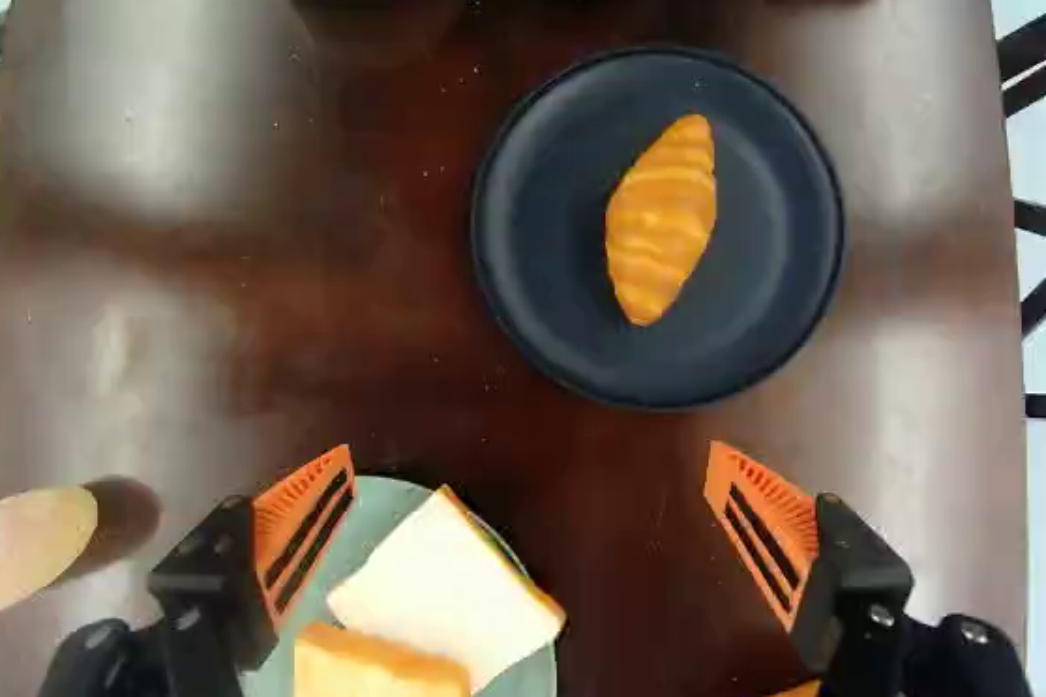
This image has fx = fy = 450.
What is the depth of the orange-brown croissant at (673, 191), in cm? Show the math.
Actual span ~ 13.1 cm
Endpoints: (619, 301), (707, 124)
Span in pixels = sqrt((707 - 619)**2 + (301 - 124)**2) = 198 px
Distance = focal length * actual span / span in pixels = 450 * 13.1 / 198 = 29.8 cm
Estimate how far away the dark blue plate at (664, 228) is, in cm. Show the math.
Actual span ~ 25.6 cm
Endpoints: (473, 228), (842, 228)
Span in pixels = 842 - 473 = 369 px
Distance = focal length * actual span / span in pixels = 450 * 25.6 / 369 = 31.2 cm
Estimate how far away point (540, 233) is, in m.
0.317
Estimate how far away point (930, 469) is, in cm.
30.9
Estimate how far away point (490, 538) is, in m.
0.284
